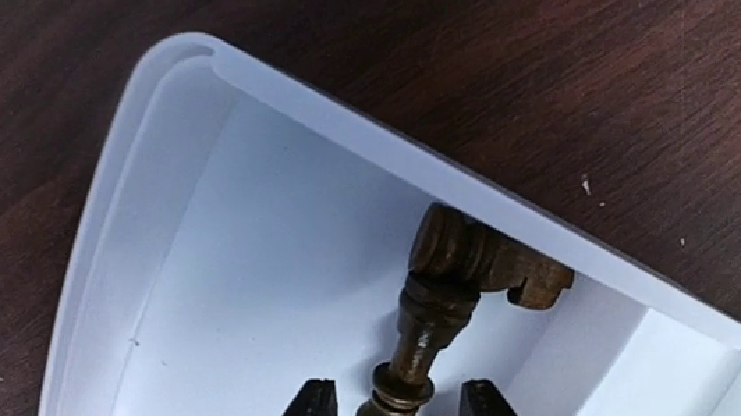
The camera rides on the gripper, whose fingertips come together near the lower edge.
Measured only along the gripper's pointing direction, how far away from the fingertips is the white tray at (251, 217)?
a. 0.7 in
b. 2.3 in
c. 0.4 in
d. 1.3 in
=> d.
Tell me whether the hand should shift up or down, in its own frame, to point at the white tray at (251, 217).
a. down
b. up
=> b.
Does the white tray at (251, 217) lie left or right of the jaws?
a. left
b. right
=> a.
